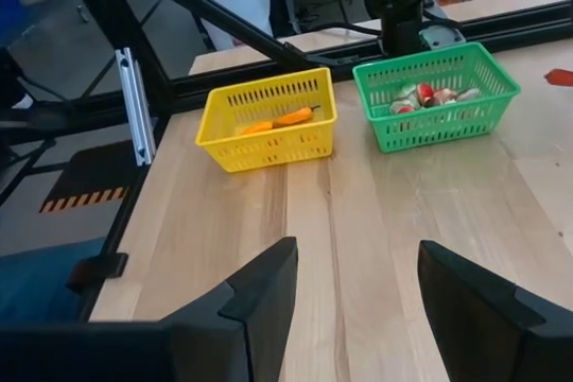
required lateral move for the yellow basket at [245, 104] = Left.
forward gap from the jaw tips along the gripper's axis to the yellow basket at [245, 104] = 36 cm.
